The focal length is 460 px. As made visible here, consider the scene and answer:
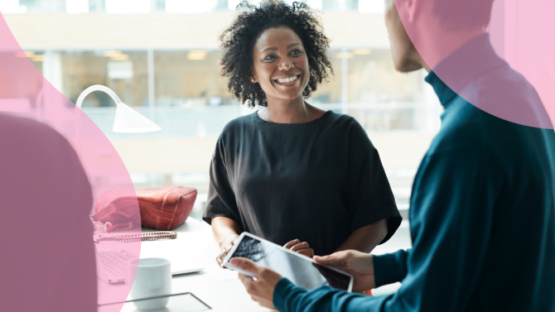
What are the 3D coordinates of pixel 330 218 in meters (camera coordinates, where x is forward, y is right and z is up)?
(1.54, 0.18, -0.21)

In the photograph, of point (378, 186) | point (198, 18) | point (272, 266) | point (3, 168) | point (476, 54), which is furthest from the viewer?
point (198, 18)

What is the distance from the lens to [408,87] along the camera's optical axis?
731 centimetres

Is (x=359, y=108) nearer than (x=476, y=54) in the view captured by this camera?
No

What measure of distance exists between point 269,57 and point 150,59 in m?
5.70

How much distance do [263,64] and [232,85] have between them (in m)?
0.33

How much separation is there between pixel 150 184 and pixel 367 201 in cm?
596

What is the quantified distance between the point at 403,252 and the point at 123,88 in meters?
6.55

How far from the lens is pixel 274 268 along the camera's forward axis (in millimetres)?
1062

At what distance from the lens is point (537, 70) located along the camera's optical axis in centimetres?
206

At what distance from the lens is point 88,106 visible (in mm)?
6598

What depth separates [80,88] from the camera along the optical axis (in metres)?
6.90

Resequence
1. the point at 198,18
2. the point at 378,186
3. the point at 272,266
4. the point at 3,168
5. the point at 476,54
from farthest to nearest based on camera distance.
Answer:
the point at 198,18, the point at 378,186, the point at 272,266, the point at 476,54, the point at 3,168

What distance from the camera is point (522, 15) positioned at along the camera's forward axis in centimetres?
249

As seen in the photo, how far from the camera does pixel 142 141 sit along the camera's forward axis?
698 cm

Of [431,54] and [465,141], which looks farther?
[431,54]

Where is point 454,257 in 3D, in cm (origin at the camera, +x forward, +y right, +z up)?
(68, 26, -15)

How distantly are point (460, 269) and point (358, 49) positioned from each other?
6.69 meters

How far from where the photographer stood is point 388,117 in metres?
7.19

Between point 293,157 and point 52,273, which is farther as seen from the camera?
point 293,157

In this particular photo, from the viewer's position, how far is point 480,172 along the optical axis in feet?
2.16

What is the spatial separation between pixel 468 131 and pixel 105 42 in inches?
271

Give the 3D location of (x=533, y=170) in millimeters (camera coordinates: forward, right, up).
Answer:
(678, 379, -21)
